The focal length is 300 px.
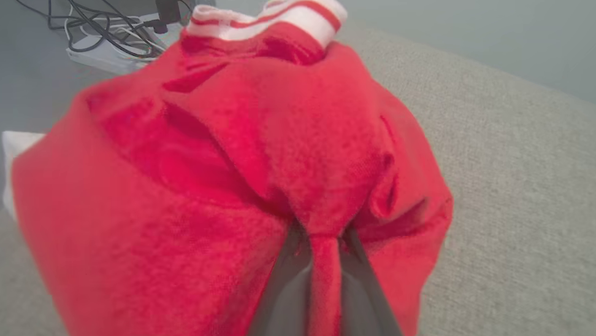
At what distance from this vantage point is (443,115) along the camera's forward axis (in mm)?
202

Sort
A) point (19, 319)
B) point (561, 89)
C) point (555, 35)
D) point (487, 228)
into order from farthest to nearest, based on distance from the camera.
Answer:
1. point (561, 89)
2. point (555, 35)
3. point (487, 228)
4. point (19, 319)

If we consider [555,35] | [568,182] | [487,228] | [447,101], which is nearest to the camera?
[487,228]

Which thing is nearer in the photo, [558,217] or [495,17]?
[558,217]

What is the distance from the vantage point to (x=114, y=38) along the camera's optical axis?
3.022 feet

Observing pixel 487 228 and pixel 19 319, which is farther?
pixel 487 228

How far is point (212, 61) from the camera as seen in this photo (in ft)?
0.45

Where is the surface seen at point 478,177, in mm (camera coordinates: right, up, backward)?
(104, -5, -164)

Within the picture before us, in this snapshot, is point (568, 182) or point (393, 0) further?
point (393, 0)

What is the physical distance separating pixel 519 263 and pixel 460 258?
29mm

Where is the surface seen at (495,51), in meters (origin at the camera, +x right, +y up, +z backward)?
(0.326, 0.193, -0.469)

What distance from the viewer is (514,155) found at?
179 millimetres

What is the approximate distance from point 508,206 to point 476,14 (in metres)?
0.43

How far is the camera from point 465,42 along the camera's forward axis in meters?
0.48

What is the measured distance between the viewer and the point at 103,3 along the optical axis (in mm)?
1081

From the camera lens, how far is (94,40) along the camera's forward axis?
3.050ft

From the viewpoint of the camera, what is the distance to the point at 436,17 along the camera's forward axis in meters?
0.47

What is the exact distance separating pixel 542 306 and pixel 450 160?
8.6cm

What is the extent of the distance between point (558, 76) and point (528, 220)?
18.44 inches

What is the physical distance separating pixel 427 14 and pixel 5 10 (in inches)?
52.34

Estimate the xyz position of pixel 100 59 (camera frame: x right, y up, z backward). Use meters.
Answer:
(-0.539, 0.296, -0.867)

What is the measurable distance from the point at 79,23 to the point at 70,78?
0.924 feet

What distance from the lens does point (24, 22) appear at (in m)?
0.99
